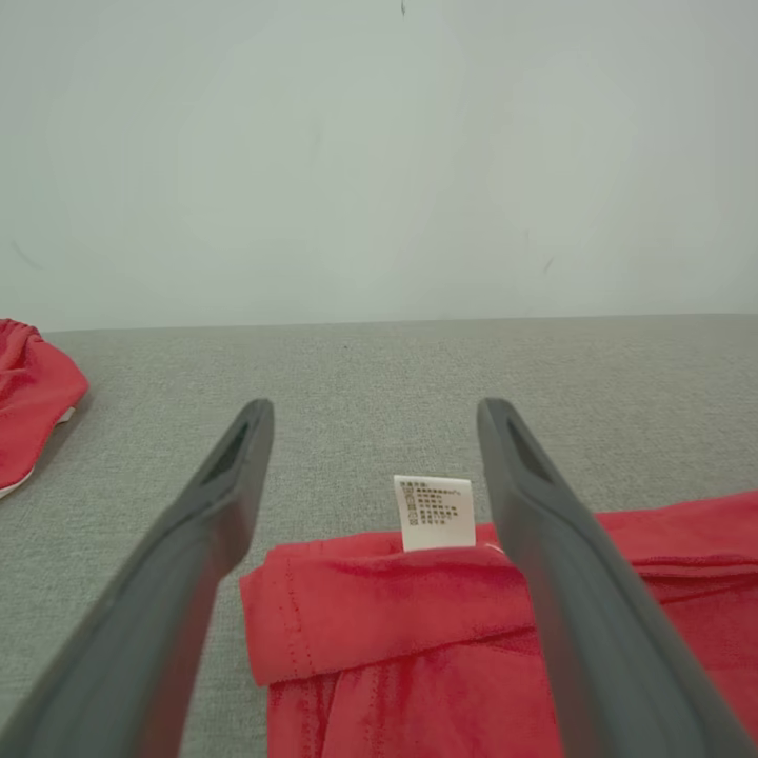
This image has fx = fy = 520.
<question>How wide is the white label, so I know how far to open the claw?</question>
<answer>0.025 m</answer>
<question>What is the Euclidean distance between the red hem and the white label?</question>
<answer>0.045 m</answer>
<question>Please report the distance between the lens and the white label.</question>
<answer>0.174 m</answer>
